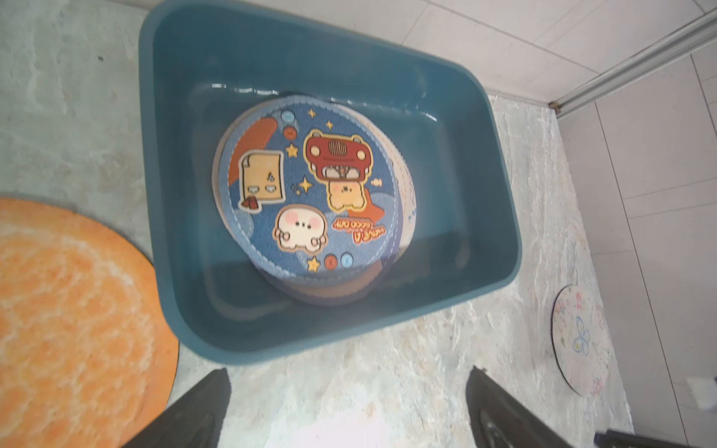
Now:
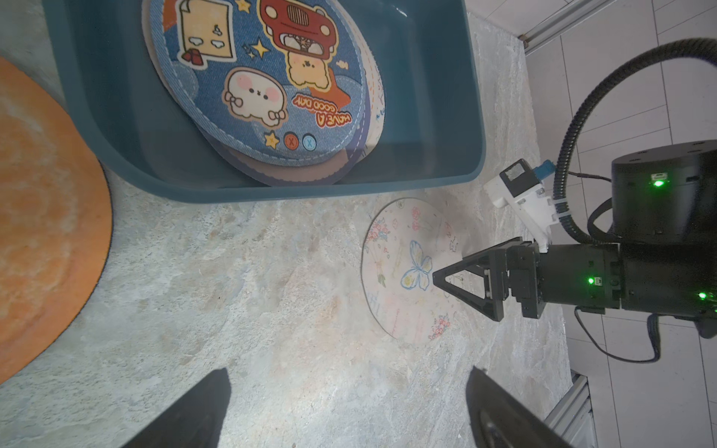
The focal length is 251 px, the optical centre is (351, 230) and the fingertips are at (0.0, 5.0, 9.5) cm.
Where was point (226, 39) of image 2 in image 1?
[277, 183]
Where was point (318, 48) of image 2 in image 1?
[355, 173]
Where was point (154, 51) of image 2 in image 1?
[220, 201]
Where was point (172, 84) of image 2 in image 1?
[233, 227]
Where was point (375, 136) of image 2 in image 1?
[407, 236]
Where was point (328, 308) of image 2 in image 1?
[363, 417]
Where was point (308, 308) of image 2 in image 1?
[344, 418]
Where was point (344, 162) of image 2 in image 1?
[379, 270]
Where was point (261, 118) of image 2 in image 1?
[305, 247]
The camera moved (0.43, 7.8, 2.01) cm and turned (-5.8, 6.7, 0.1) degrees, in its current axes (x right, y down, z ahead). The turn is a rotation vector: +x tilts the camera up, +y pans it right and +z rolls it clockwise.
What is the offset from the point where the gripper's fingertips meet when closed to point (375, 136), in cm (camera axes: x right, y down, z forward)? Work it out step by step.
In image 1: (407, 236)
Lens distortion: small, but non-square pixels can throw off triangulation
Estimated depth ≈ 28.8 cm
Right of the camera ≈ 2.7 cm
Down from the camera ≈ -10.1 cm
From the fingertips = (right, down, depth) - fingertips = (2.7, -10.1, 28.8) - (0.0, 5.0, 9.5) = (2.7, -15.1, 19.3) cm
Between the fingers? no
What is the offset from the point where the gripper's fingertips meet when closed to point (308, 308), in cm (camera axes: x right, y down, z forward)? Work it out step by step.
In image 1: (344, 418)
Lens distortion: small, but non-square pixels can throw off triangulation
Estimated depth ≈ 23.9 cm
Right of the camera ≈ -4.1 cm
Down from the camera ≈ 7.0 cm
From the fingertips = (right, down, depth) - fingertips = (-4.1, 7.0, 23.9) - (0.0, 5.0, 9.5) = (-4.1, 2.0, 14.4) cm
Between the fingers? no
